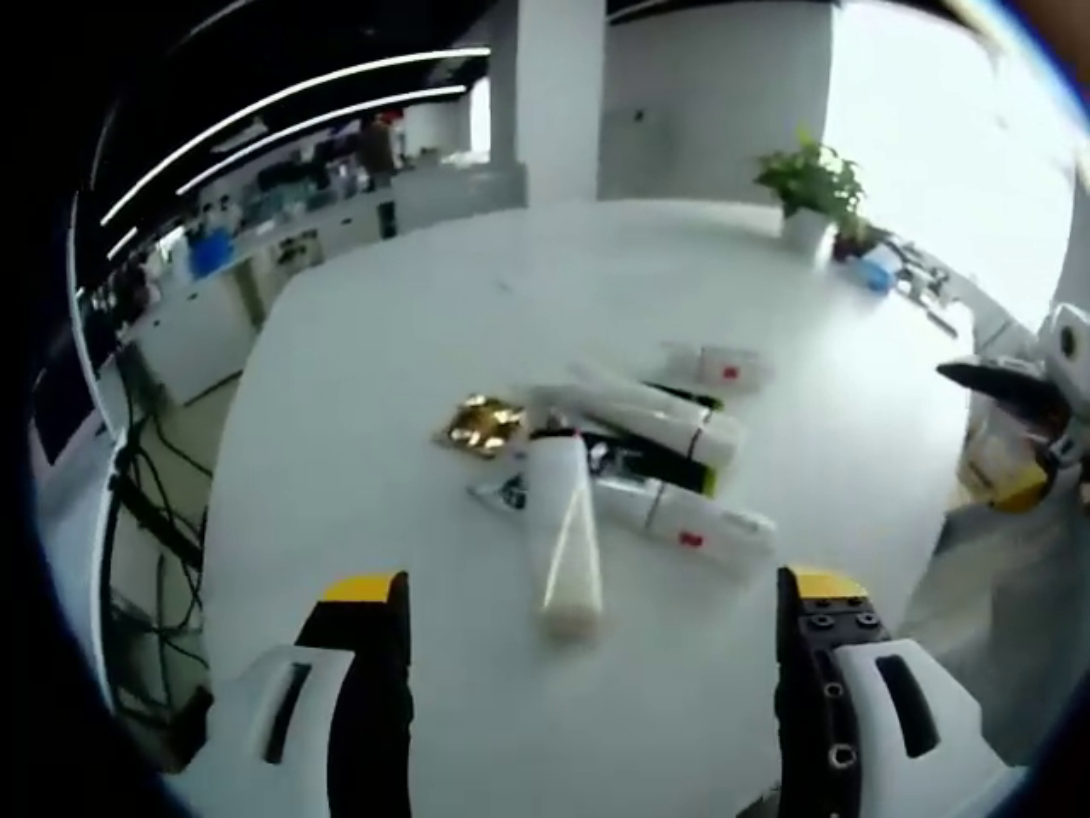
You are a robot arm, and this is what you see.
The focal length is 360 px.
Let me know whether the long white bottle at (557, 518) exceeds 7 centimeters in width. no
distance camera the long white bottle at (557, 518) approx. 19.6 centimeters
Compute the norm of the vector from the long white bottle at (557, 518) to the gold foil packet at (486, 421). approx. 13.6 centimeters
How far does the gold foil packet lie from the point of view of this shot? approx. 30.1 centimeters
